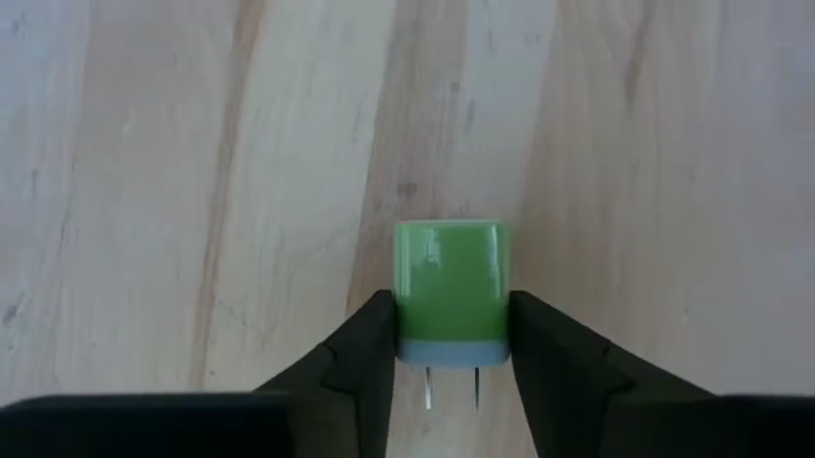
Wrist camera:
Q: The small green plastic plug at (x=448, y=293) — how wide is it in reality? Round it.
A: 3 centimetres
Q: Figure out whether the small green plastic plug at (x=448, y=293) or the wooden table at (x=153, y=191) is nearer the camera.
(1) the wooden table (2) the small green plastic plug
A: 2
